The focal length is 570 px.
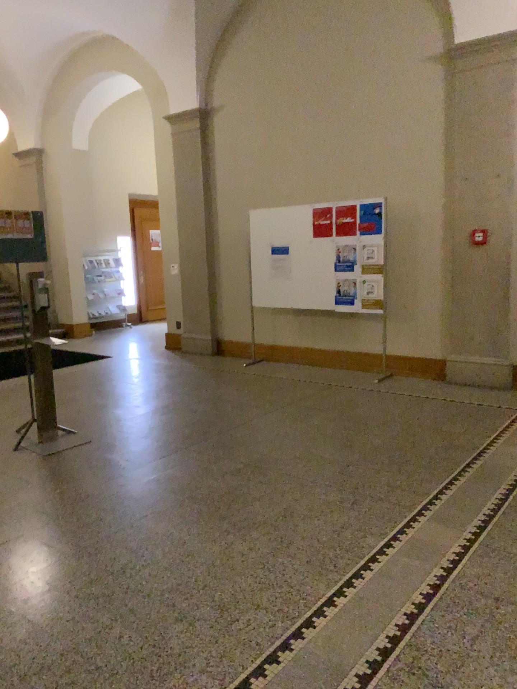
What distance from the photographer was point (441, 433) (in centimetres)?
428

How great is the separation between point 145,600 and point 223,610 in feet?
1.13

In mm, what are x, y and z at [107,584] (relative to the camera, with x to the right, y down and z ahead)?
(-661, 1091, 2527)

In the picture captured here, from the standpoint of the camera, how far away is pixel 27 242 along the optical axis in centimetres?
452

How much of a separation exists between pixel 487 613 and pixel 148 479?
2160mm

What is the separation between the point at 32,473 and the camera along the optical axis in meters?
3.85

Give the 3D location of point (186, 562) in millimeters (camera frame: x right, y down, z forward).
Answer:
(-336, 1059, 2686)

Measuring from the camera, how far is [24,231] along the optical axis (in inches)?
177

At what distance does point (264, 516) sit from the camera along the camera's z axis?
3129mm

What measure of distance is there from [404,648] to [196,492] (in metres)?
1.67

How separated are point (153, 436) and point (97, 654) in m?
2.46

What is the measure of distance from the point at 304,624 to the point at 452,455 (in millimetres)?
2021

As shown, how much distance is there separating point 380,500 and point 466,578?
819mm

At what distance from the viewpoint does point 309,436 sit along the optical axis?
4.39 m

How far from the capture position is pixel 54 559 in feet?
9.01

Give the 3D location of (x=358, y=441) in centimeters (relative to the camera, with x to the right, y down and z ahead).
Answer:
(74, 77, 422)

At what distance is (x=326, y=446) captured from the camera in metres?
4.14

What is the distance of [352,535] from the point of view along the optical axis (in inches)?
113
